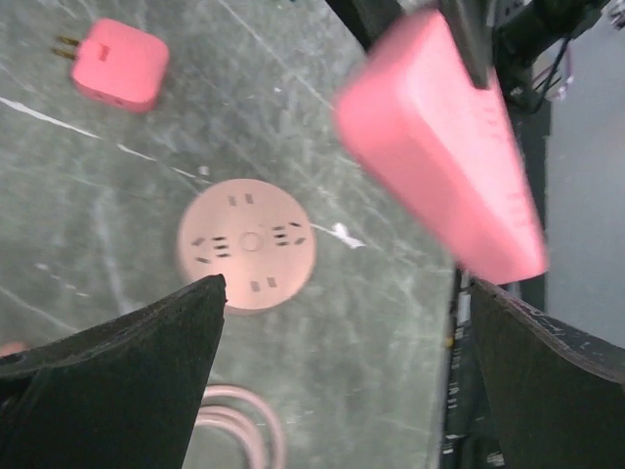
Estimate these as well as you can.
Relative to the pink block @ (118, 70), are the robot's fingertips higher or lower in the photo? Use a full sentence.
The robot's fingertips are lower in the photo.

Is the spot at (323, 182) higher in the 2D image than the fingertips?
Yes.

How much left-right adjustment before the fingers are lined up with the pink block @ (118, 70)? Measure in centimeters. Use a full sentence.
The side-to-side move that centers the gripper on the pink block @ (118, 70) is 18.1 centimeters to the left.

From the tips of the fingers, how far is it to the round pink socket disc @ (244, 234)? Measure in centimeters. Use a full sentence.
From the end effector fingertips to the round pink socket disc @ (244, 234) it is 18.2 centimeters.

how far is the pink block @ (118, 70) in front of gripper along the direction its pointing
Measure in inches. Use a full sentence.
The axial distance from the jaws to the pink block @ (118, 70) is 8.4 inches.

